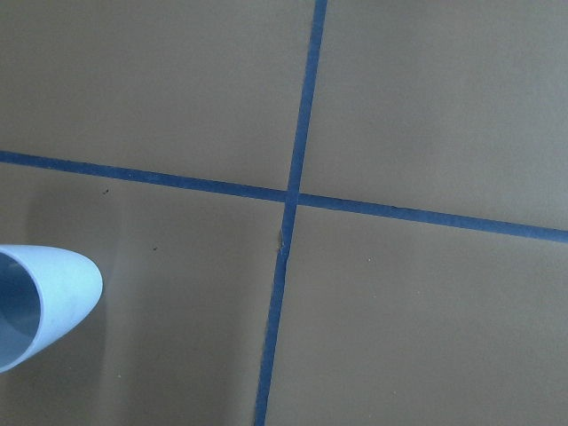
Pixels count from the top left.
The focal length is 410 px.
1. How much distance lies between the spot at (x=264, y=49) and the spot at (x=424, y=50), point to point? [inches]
5.5in
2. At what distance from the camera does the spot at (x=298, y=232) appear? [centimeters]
35.3cm
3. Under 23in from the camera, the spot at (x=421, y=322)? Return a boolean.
true
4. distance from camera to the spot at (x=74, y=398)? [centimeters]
35.1cm
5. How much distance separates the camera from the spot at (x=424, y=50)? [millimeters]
356mm
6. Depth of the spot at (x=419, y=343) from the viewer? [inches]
13.8in
